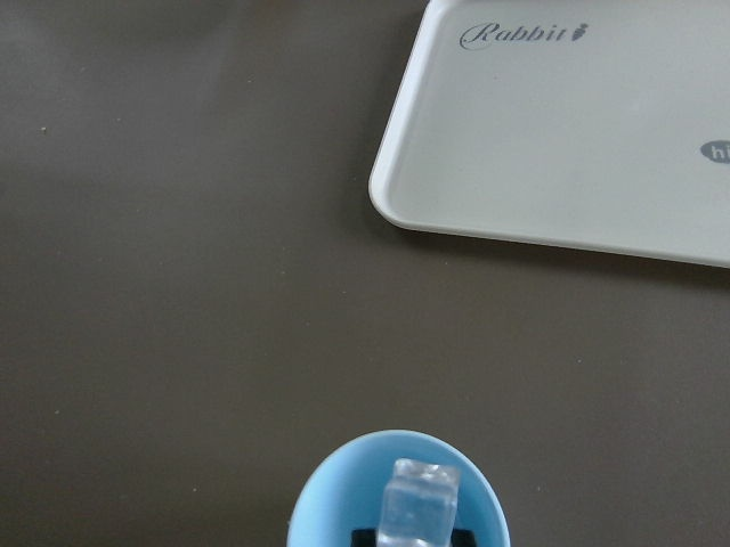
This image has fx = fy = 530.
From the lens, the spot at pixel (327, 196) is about 35.9 centimeters away.
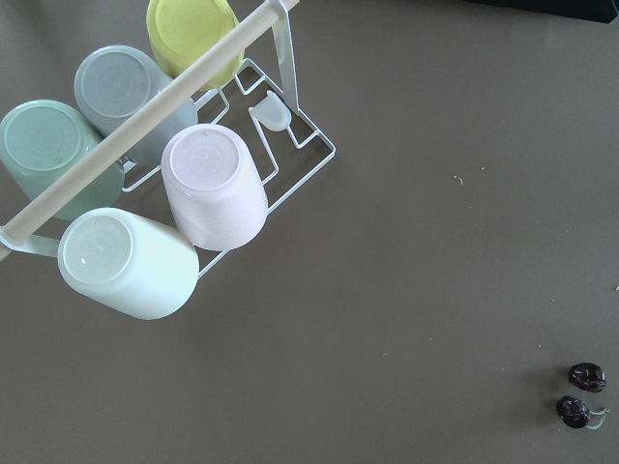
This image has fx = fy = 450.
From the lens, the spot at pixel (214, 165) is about 28.5 centimeters away.
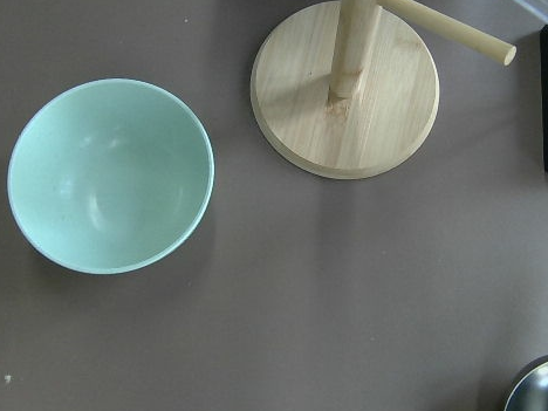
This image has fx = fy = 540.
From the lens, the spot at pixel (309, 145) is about 41.4 centimeters away.
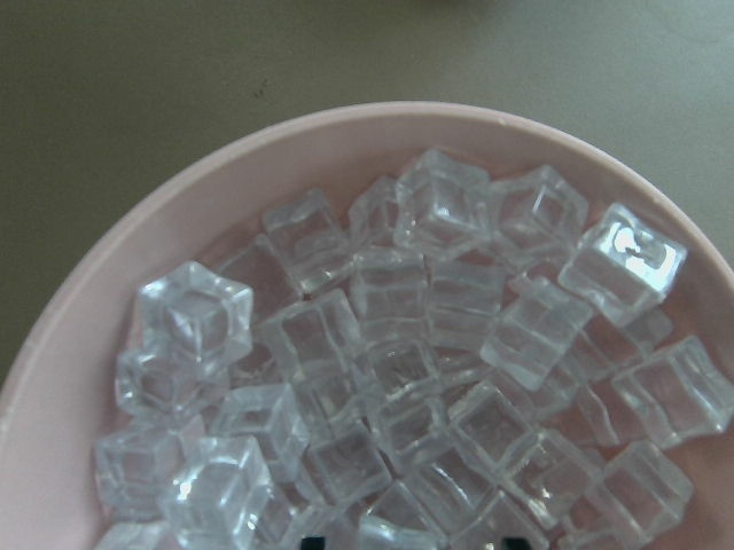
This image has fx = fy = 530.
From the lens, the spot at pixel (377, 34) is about 24.1 centimeters away.
